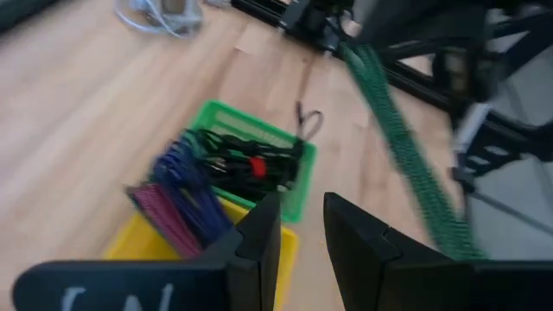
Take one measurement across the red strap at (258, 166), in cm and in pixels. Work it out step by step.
Actual span ≈ 2.6 cm
Opposite edges: (256, 157), (262, 178)
Span in the image = √((262 - 256)² + (178 - 157)²) = 22 px
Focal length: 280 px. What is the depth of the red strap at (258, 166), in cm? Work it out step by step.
Distance from the camera = focal length · actual span / span in the image = 280 · 2.6 / 22 = 33.1 cm
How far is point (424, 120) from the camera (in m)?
0.580
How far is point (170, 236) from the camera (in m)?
0.234
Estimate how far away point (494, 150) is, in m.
0.651
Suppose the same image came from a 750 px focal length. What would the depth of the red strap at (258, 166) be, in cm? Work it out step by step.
Distance from the camera = focal length · actual span / span in the image = 750 · 2.6 / 22 = 88.6 cm
